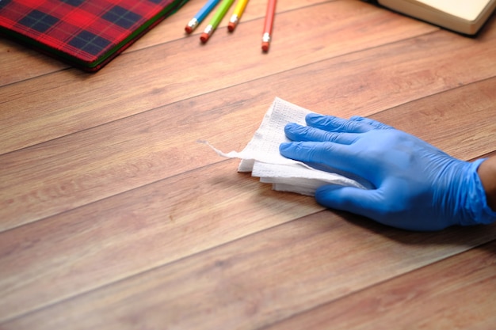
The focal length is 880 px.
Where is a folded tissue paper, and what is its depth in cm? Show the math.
Location: (282, 165)
Endpoints: (201, 142), (368, 187)
Size in the image = √((368 - 201)² + (187 - 142)²) = 173 px
Actual size ≈ 15.5 cm
Distance from the camera = focal length × actual size / size in the image = 880 × 15.5 / 173 = 78.8 cm
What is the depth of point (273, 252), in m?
0.74
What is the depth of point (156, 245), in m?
0.75
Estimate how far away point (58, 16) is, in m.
0.93
